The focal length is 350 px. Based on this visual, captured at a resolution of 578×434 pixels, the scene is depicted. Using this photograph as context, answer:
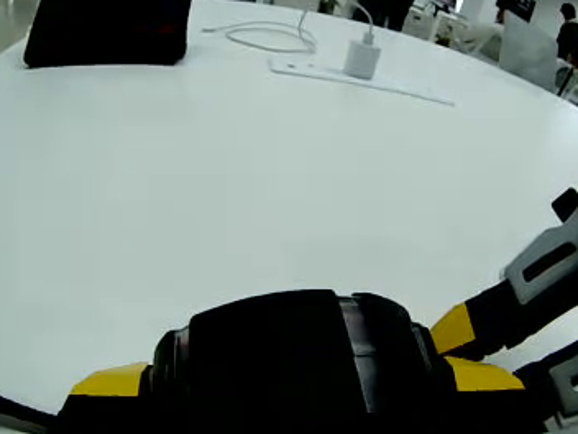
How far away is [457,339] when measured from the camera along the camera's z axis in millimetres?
133

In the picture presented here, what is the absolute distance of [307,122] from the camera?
329 mm

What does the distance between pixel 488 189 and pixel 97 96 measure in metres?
0.40

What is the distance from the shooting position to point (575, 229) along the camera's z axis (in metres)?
0.11

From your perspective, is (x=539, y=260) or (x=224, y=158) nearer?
(x=539, y=260)

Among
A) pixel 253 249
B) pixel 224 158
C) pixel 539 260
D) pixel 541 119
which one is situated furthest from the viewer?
pixel 541 119

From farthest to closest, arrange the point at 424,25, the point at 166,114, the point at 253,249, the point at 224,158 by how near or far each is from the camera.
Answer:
the point at 424,25 > the point at 166,114 > the point at 224,158 > the point at 253,249

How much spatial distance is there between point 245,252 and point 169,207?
2.26 inches

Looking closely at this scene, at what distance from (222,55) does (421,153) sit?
298mm

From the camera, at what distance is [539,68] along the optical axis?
3.999 ft

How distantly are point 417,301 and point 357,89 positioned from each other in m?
0.32

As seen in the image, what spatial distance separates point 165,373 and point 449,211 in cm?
24.9

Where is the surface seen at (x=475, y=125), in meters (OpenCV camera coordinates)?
(0.267, -0.129, 0.439)

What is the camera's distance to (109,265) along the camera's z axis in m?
0.17

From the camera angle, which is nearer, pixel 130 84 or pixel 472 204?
pixel 472 204

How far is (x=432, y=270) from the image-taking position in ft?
0.69

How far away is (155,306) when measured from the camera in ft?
0.52

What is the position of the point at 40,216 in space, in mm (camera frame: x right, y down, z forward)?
(-158, 2, 181)

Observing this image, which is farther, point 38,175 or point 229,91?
point 229,91

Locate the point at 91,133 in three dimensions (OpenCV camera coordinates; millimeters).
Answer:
(-165, -66, 251)

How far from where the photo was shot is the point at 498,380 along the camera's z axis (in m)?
0.08

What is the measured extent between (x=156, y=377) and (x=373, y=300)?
2.43 inches

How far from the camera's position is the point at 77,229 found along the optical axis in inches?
7.17
